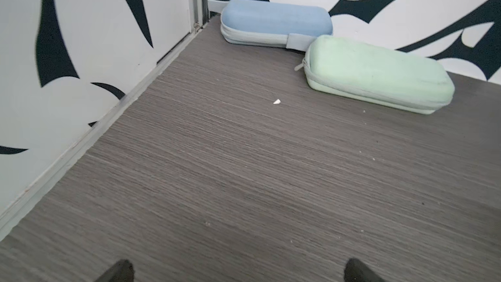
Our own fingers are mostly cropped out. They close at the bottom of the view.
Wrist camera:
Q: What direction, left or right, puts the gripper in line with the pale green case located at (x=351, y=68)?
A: right
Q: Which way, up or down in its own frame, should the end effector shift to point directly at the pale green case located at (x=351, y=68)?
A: up
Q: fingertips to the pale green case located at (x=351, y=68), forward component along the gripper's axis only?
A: about 224 mm
